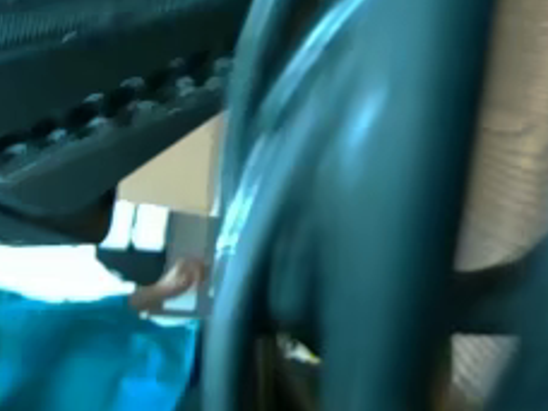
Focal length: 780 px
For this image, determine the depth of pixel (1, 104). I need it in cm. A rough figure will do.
10 cm
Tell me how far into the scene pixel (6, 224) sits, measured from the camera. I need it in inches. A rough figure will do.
5 in
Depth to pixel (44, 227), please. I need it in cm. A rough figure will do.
14 cm
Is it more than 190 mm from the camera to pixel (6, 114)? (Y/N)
N
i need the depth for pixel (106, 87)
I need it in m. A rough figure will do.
0.10 m
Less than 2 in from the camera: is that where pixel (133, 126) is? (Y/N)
N
